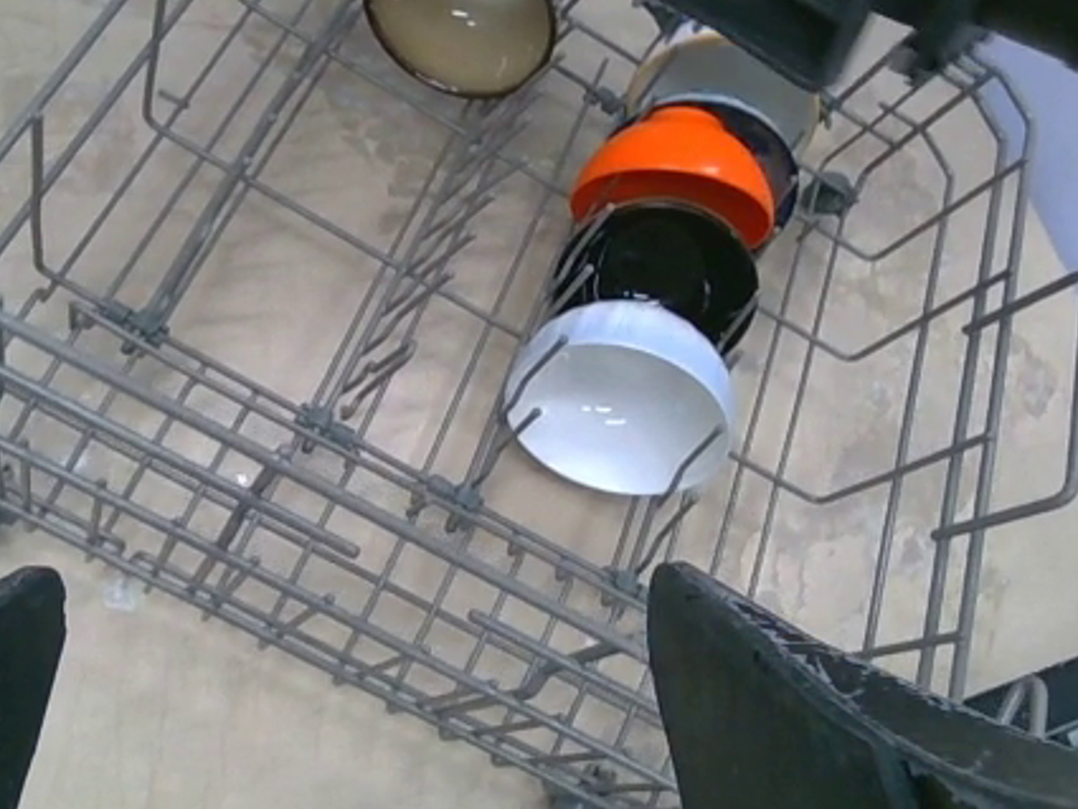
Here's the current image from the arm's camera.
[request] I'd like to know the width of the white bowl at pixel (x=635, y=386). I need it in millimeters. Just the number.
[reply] 116
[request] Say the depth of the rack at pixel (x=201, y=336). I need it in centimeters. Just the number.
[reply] 54.1
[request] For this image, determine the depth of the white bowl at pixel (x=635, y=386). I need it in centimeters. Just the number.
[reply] 50.8
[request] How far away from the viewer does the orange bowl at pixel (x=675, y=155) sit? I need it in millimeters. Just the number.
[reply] 514
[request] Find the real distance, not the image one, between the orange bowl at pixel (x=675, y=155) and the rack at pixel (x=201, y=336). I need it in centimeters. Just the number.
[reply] 27.1
